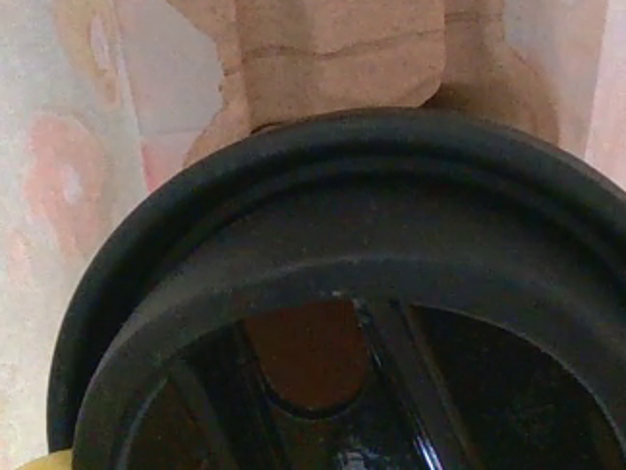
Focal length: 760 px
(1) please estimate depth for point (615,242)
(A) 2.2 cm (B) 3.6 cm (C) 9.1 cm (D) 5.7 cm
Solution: (C)
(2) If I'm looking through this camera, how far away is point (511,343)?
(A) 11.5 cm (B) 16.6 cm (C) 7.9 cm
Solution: (C)
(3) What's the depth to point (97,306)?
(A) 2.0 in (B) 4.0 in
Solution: (B)
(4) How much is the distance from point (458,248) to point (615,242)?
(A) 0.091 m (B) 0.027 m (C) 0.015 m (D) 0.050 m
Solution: (B)
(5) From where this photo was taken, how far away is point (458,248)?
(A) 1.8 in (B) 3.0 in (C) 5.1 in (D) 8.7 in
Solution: (B)
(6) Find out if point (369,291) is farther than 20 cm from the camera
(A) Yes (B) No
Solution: (B)
